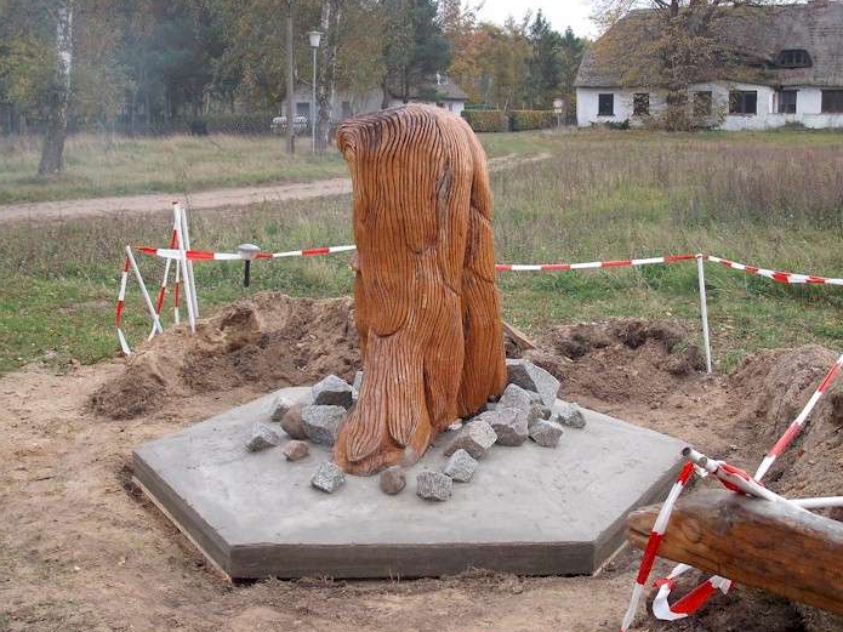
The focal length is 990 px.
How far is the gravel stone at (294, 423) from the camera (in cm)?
615.2
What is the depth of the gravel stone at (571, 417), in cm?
636.3
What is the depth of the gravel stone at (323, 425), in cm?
599.6
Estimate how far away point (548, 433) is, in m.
5.961
